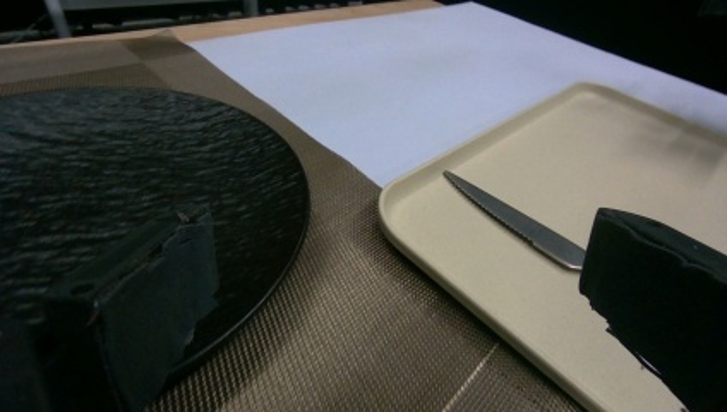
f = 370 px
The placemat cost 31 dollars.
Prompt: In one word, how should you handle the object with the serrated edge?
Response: Carefully

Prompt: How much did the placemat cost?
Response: 31 dollars

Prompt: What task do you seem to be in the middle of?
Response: I seem to be moving tableware around or setting a table.

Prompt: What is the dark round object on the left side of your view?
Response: It is a black plate with a rippled surface.

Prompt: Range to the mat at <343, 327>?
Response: 166 millimetres

